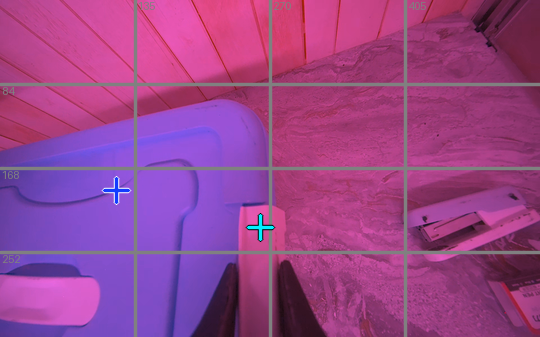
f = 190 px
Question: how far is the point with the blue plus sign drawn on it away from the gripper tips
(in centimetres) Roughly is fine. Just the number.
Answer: 12

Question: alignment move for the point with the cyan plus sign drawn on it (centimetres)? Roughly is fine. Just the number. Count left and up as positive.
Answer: +0, +2

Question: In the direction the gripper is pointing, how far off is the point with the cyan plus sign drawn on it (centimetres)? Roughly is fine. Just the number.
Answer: 1

